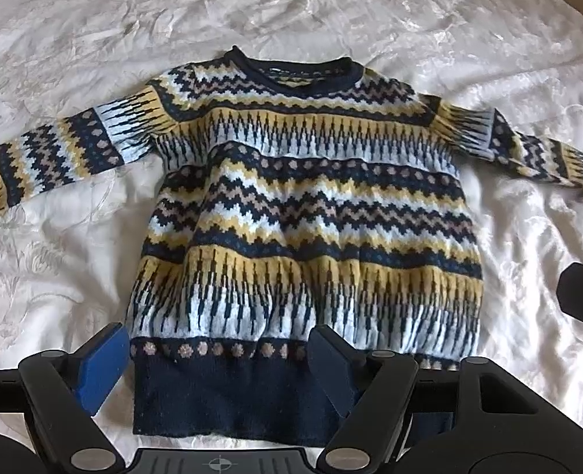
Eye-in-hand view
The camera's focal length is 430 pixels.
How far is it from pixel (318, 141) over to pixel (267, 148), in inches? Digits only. 2.5
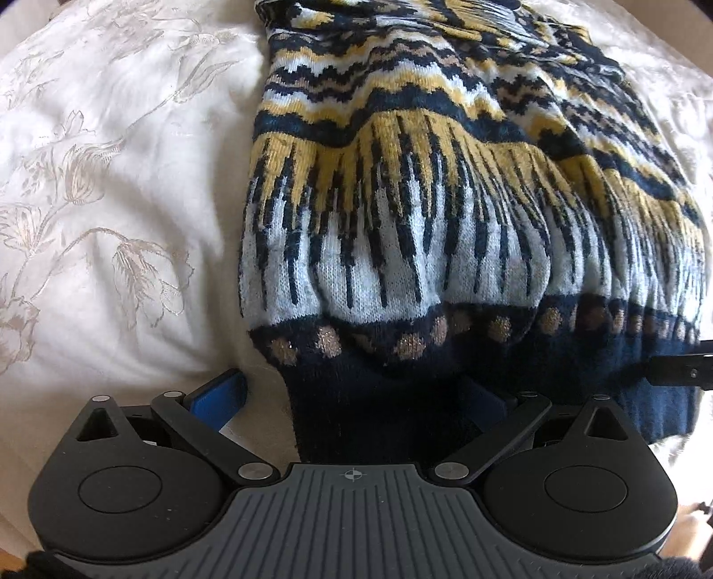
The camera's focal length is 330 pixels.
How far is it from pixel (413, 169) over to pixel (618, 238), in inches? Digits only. 4.2
